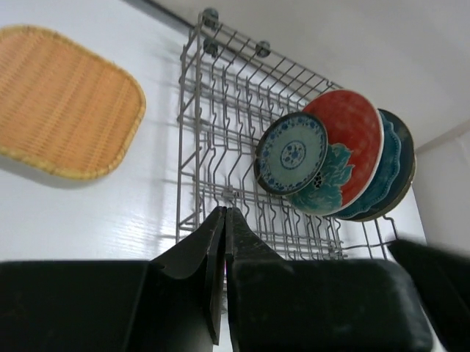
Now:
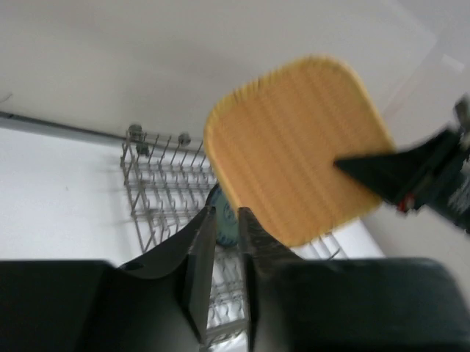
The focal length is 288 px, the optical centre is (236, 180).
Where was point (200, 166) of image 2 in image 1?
[269, 89]
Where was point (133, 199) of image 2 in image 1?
[184, 102]
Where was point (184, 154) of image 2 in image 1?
[256, 69]
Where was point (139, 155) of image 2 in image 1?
[204, 52]
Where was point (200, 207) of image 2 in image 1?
[255, 136]
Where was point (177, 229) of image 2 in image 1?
[223, 153]
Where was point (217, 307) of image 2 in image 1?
hidden
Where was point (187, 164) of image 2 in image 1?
[255, 82]
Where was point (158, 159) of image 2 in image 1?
[225, 64]
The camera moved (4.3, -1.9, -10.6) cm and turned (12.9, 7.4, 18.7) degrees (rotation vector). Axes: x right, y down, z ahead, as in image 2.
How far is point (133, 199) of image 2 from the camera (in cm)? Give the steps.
Same point in image 1: (184, 102)
Lens distortion: small
With the camera's turn undone = (184, 102) rotated by (-12.9, -7.4, -18.7) degrees = (135, 193)
Disparity in y = 193 − 199 = -6 px, too small to triangulate
Depth ≈ 60.5 cm
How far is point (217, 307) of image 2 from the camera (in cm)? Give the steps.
Same point in image 1: hidden, so can't triangulate
Depth ≈ 51.5 cm
